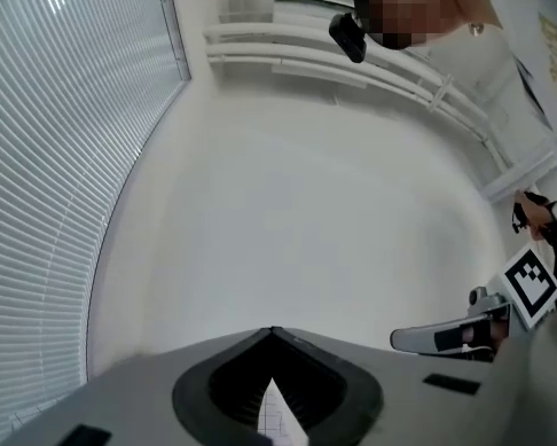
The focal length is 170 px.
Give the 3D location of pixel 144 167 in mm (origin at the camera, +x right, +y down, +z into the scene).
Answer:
(-556, -250, 610)

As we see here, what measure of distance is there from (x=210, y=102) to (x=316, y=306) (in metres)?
1.553

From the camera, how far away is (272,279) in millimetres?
693

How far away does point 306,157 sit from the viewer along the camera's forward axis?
994mm

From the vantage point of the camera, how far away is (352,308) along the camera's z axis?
2.183ft

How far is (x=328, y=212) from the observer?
851 millimetres

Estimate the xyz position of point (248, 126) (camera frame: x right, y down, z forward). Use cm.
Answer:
(-19.0, -63.9, 107.6)

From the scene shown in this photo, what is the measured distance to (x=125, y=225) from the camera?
1.678 feet

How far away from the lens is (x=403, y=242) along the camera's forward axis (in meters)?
0.827

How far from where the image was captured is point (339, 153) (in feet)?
3.419

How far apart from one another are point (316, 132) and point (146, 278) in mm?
1281

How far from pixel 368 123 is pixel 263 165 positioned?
0.981m

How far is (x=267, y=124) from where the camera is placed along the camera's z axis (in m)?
1.099

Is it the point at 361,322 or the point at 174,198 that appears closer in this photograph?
the point at 361,322

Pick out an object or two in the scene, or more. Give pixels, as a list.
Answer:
- checked cloth (282,437)

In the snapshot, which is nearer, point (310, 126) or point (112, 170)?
point (112, 170)

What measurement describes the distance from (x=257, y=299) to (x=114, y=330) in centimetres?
56.7

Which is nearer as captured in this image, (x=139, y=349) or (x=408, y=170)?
(x=139, y=349)
